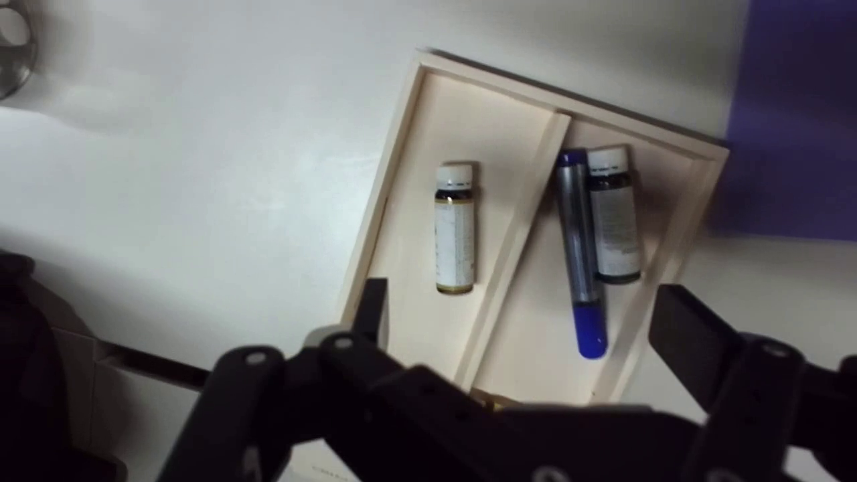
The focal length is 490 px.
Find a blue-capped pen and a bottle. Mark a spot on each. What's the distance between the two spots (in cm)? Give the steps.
Blue-capped pen: pixel (576, 242), depth: about 29.3 cm
Bottle: pixel (614, 217), depth: about 28.3 cm
Gap in the image plane: about 2.3 cm
Depth gap = 29.3 - 28.3 = 1.0 cm
Straight-line distance = sqrt(gap in the image plane^2 + depth gap^2) = sqrt(2.3^2 + 1.0^2) = 2.5 cm
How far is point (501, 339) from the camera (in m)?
0.328
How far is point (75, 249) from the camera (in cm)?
35.7
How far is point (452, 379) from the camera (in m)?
0.339
